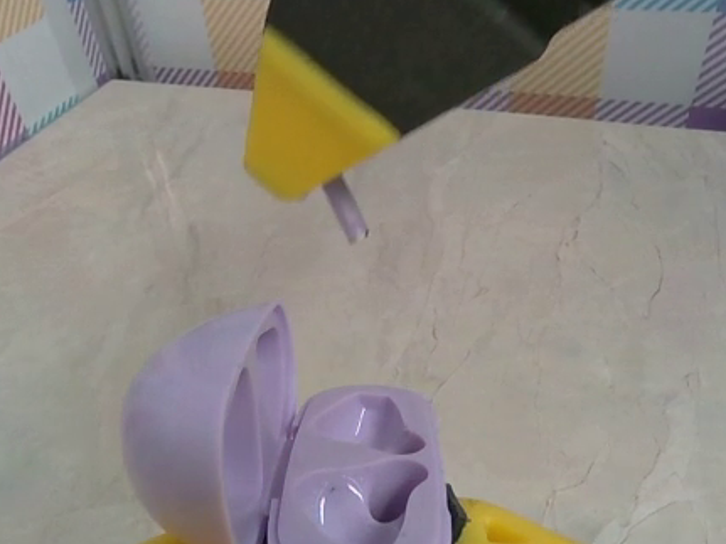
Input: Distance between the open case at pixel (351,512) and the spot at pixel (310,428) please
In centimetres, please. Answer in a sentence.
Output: The 3D distance between the open case at pixel (351,512) and the spot at pixel (310,428) comes to 1.6 cm.
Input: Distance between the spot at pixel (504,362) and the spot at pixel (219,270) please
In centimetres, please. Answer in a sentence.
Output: The 3D distance between the spot at pixel (504,362) and the spot at pixel (219,270) comes to 21.3 cm.
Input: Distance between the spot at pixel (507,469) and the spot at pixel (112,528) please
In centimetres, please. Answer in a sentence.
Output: The 3D distance between the spot at pixel (507,469) and the spot at pixel (112,528) comes to 20.1 cm.
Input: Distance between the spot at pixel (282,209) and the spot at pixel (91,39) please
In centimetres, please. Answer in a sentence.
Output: The 3D distance between the spot at pixel (282,209) and the spot at pixel (91,39) comes to 42.4 cm.
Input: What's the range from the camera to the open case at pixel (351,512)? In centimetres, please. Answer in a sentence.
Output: The open case at pixel (351,512) lies at roughly 7.5 cm from the camera.
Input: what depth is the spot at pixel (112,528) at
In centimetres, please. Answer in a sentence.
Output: From the lens, the spot at pixel (112,528) is about 32.2 cm away.
